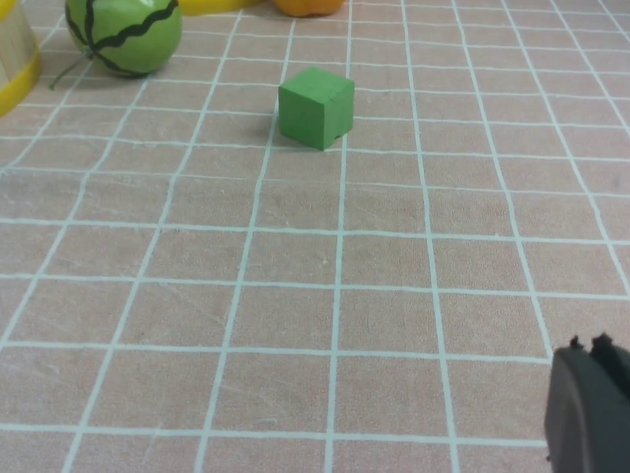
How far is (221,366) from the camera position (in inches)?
10.33

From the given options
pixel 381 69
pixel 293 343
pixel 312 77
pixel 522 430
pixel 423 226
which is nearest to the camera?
pixel 522 430

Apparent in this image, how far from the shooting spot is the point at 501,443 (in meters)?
0.233

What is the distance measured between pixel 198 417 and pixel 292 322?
61mm

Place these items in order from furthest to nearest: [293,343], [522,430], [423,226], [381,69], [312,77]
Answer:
[381,69]
[312,77]
[423,226]
[293,343]
[522,430]

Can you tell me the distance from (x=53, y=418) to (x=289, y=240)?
138 millimetres

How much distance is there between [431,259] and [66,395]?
18.2 centimetres

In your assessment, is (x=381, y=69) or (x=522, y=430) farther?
(x=381, y=69)

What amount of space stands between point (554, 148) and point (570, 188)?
0.041 meters

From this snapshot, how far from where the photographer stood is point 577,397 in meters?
0.098

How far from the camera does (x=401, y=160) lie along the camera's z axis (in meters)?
0.371

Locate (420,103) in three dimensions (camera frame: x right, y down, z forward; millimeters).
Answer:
(75, -94, 421)

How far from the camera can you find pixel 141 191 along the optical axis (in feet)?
1.154

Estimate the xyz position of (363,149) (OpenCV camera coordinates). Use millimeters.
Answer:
(31, -56, 380)

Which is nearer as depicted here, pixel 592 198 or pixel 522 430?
pixel 522 430

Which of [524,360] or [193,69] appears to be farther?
[193,69]

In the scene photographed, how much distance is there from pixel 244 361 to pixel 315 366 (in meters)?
0.032

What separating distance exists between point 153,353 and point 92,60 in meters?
0.256

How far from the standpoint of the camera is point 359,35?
50.2 centimetres

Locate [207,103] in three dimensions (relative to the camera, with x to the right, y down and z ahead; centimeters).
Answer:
(-7.5, -9.3, 42.3)

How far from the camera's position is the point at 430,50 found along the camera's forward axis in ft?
1.578

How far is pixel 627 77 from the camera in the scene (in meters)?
0.446

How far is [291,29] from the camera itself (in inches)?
20.11
